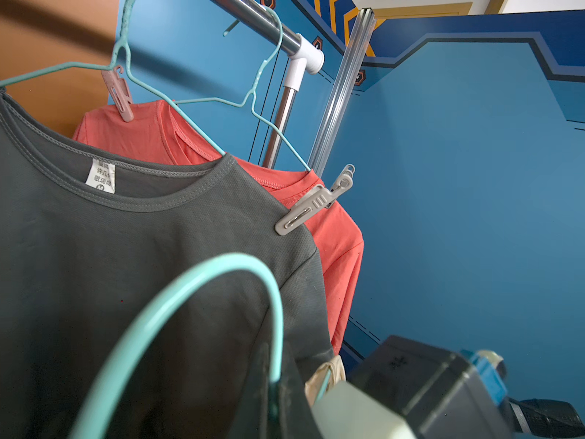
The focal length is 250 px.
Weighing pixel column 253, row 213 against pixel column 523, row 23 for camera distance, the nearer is pixel column 253, row 213.
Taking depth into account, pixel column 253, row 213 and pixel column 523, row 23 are 0.694 m apart.
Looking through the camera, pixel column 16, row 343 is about 0.244 m away.
